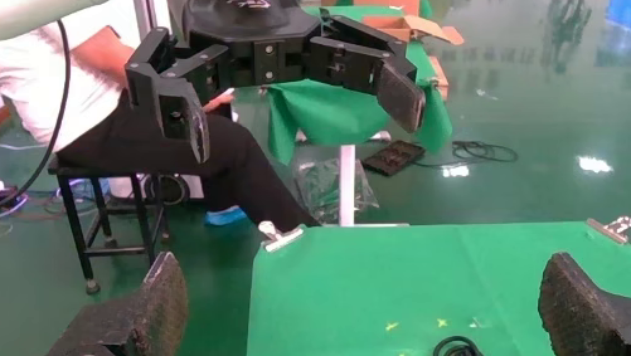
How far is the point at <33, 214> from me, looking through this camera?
2.40 metres.
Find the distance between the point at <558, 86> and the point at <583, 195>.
1.26 metres.
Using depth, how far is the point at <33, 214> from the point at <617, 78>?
3.30 metres.
